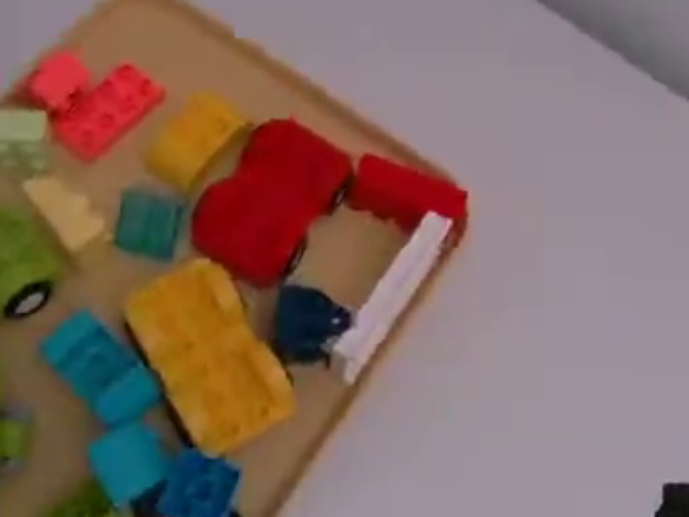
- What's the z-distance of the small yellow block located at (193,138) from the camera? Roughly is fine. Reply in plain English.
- About 424 millimeters.
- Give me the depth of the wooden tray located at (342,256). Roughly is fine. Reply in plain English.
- The camera is 432 millimeters from the wooden tray located at (342,256).
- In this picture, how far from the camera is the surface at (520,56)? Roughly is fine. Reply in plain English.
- Close to 512 millimeters.
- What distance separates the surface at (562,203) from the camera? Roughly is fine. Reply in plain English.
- I'd say 474 millimeters.
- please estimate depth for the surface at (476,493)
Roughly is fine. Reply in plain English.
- Maybe 398 millimeters.
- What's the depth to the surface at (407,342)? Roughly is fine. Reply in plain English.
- The depth is 423 millimeters.
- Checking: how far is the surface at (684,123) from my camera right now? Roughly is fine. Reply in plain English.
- That's 514 millimeters.
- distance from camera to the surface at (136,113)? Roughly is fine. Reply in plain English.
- Roughly 435 millimeters.
